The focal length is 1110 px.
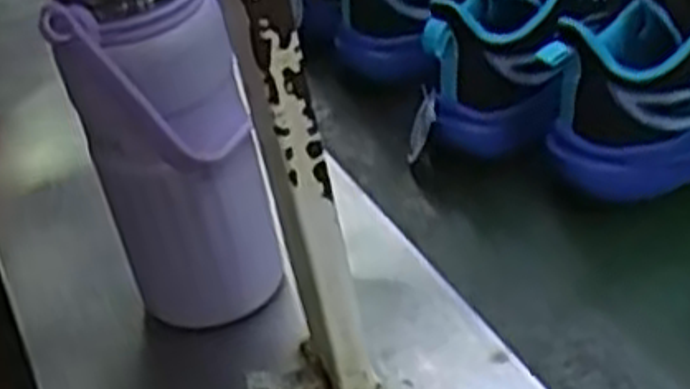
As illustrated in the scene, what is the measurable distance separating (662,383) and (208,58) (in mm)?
295

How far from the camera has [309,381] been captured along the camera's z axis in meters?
0.591

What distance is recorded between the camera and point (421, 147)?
0.801m

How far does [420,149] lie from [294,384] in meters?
0.263

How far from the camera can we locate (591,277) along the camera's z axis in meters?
0.680

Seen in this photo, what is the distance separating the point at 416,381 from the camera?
591mm

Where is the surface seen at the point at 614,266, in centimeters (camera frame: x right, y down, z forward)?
(16.7, 4.4, 68.3)

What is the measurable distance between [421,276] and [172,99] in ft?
0.626

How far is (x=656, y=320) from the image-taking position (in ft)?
2.045

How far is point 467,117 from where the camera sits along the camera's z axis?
78.3 cm

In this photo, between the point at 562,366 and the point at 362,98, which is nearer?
the point at 562,366

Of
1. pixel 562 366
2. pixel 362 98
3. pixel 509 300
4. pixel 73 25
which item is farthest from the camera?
pixel 362 98

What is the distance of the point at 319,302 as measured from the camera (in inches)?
21.72

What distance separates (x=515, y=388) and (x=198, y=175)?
201mm

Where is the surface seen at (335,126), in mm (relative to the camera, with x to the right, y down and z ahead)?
(-7, -53, 864)

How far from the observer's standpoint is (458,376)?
1.931ft

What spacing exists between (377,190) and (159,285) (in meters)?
0.193

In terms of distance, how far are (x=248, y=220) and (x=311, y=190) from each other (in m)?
0.137

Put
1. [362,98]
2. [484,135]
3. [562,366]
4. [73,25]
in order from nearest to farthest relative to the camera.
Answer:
[73,25], [562,366], [484,135], [362,98]

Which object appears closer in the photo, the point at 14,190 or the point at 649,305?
the point at 649,305

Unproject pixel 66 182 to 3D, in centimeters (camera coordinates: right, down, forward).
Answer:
(-18.8, -0.8, 75.7)

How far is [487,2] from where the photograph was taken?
0.788 meters

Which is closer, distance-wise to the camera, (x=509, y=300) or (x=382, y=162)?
(x=509, y=300)
